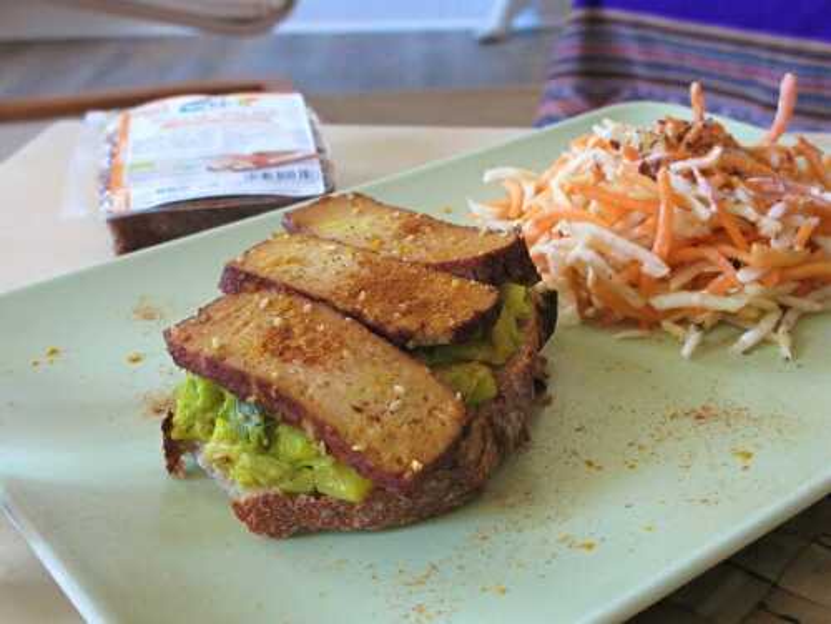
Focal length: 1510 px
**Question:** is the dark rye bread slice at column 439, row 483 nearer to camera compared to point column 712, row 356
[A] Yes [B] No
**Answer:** A

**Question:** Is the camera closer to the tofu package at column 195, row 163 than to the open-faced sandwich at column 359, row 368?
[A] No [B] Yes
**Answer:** A

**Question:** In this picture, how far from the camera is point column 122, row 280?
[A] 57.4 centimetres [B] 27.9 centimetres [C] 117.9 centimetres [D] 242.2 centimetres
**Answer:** A

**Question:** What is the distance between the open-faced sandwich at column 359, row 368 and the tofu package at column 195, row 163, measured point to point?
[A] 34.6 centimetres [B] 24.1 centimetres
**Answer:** B

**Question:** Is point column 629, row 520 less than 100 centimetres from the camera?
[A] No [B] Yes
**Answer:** B

